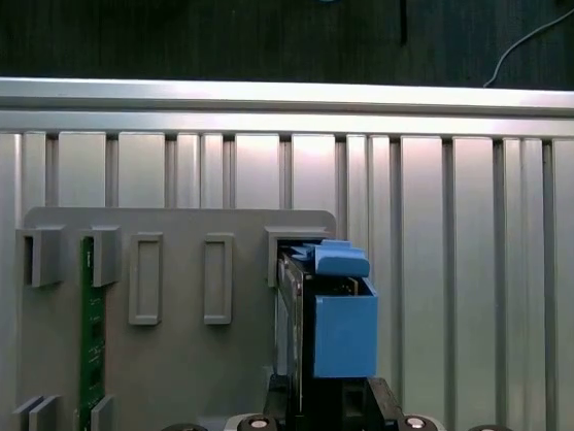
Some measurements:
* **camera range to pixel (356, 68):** 113.0 cm
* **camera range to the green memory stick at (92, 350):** 25.5 cm
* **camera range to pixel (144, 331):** 27.3 cm
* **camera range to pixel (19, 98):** 27.8 cm
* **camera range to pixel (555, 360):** 29.7 cm
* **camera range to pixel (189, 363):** 27.4 cm
